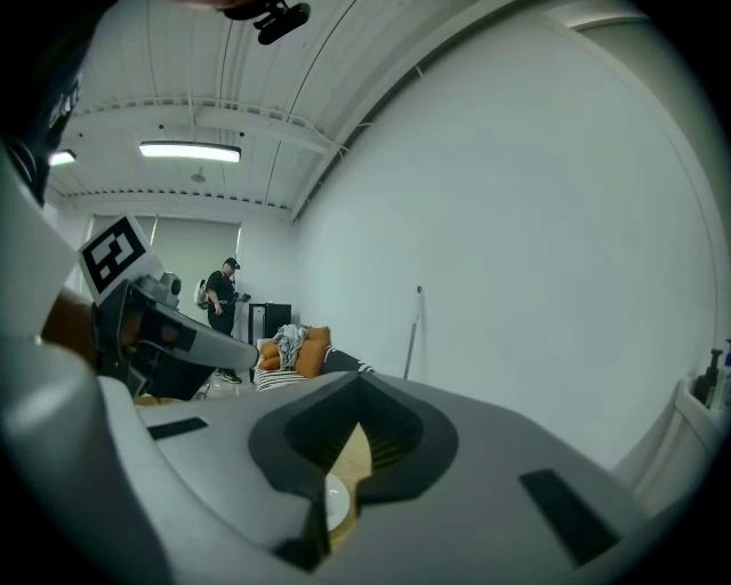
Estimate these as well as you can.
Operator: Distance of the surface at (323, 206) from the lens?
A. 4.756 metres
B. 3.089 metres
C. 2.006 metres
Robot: C
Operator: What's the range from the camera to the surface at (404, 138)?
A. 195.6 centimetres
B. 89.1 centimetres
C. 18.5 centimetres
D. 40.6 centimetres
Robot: B
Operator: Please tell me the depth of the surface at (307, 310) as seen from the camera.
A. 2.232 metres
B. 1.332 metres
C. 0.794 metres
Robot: A
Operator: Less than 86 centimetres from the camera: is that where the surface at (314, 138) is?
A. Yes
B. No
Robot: B
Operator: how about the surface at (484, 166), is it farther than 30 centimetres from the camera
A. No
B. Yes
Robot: B
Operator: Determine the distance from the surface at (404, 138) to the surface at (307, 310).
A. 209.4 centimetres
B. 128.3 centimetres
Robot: A
